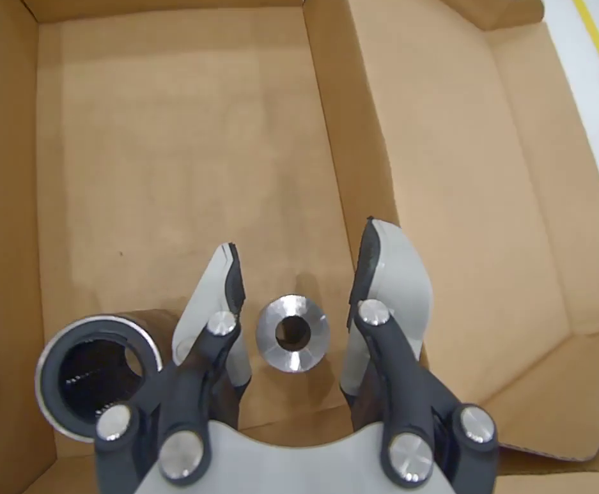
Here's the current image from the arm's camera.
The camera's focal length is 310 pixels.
Q1. the camera and the larger black cylinder located at column 95, row 367 more than 10 inches apart?
A1. No.

Q2. How far away does the small shiny metal bushing located at column 291, row 333 sit from the point where this was shot?
A2. 6.5 inches.

Q3. the depth at the point at column 215, row 227?
A3. 8.2 inches.

Q4. Which of the point at column 169, row 88 and the point at column 564, row 374 is at the front, depth-wise?
A4. The point at column 564, row 374.

Q5. Would you say the point at column 84, row 188 sits under 5 inches away from the camera?
A5. No.

Q6. what is distance of the point at column 95, row 343 to the camera
A6. 5.4 inches.

